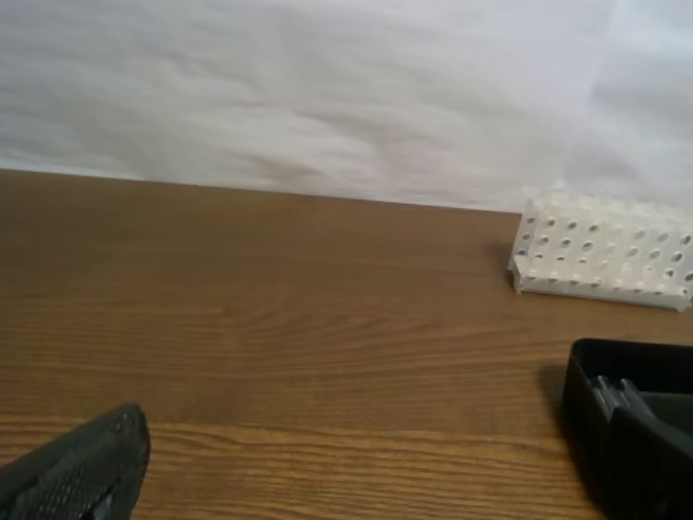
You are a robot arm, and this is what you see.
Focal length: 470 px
nearer the camera? the spot at pixel x=524, y=84 or the spot at pixel x=524, y=334
Options: the spot at pixel x=524, y=334 | the spot at pixel x=524, y=84
Answer:
the spot at pixel x=524, y=334
which one is more distant the spot at pixel x=595, y=243 or the spot at pixel x=484, y=191
Options: the spot at pixel x=484, y=191 | the spot at pixel x=595, y=243
Answer:
the spot at pixel x=484, y=191
Compute the depth of the spot at pixel x=227, y=145 in camera coordinates.
Options: 19.4 centimeters | 34.5 centimeters | 10.9 centimeters | 61.3 centimeters
Answer:
61.3 centimeters
Let me know whether the spot at pixel x=465, y=487 is farther from the camera than 56 centimeters.
Options: No | Yes
Answer:
No
